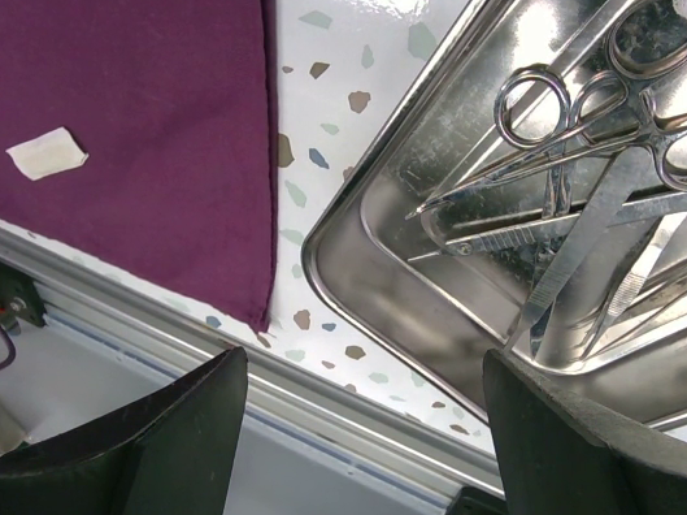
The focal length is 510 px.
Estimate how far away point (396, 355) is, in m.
0.236
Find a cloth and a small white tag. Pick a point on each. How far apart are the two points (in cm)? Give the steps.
Cloth: at (152, 66), depth ≈ 23.6 cm
Small white tag: at (51, 154), depth ≈ 31.2 cm
Gap across the image ≈ 9.7 cm
Depth gap = 31.2 - 23.6 = 7.6 cm
Distance = √(gap across the image² + depth gap²) = √(9.7² + 7.6²) = 12.3 cm
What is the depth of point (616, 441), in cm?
7.8
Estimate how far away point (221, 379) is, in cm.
12.2
